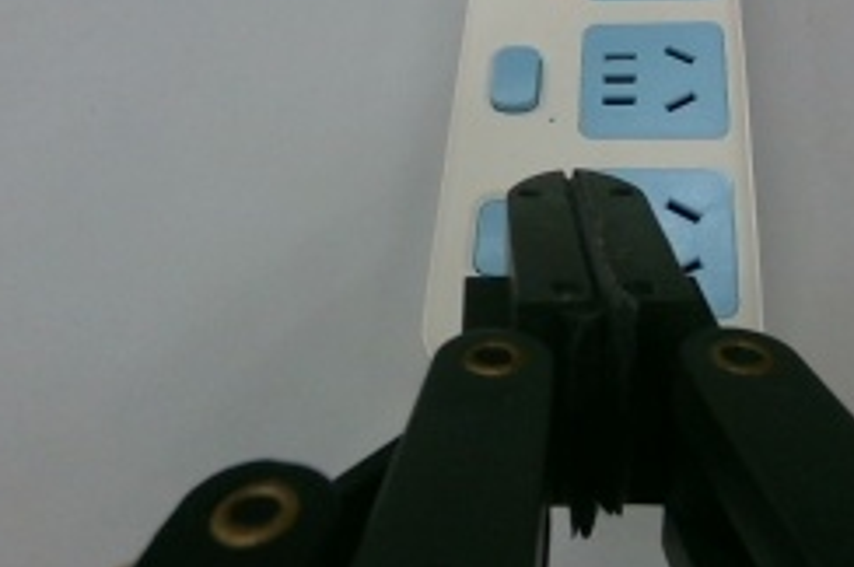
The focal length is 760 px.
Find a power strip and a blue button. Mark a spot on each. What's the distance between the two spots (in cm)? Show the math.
Power strip: pixel (603, 43), depth ~ 19.0 cm
Blue button: pixel (516, 61), depth ~ 19.1 cm
Difference across the image ~ 2.2 cm
Depth difference = 19.1 - 19.0 = 0.1 cm
Straight-line distance = sqrt(difference across the image**2 + depth difference**2) = sqrt(2.2**2 + 0.1**2) = 2.2 cm
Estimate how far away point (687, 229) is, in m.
0.163
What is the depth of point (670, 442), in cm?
7.6
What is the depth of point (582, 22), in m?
0.195
